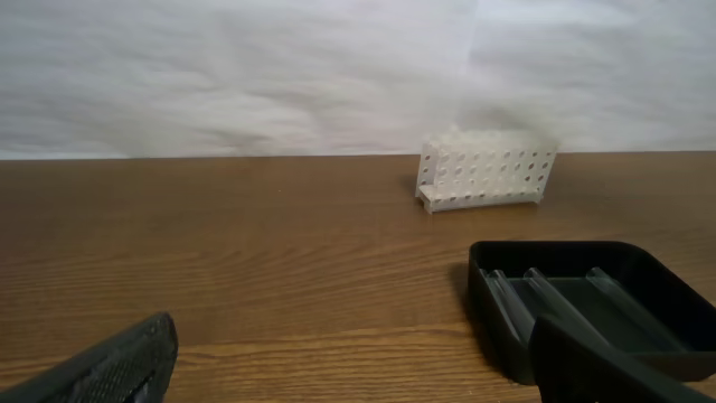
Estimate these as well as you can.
Centering the tool tip on the perforated white block calls for a sideways translation of 16.7cm to the right.
Depth-wise, along the approach, the perforated white block lies in front of the fingers by 37.9cm.
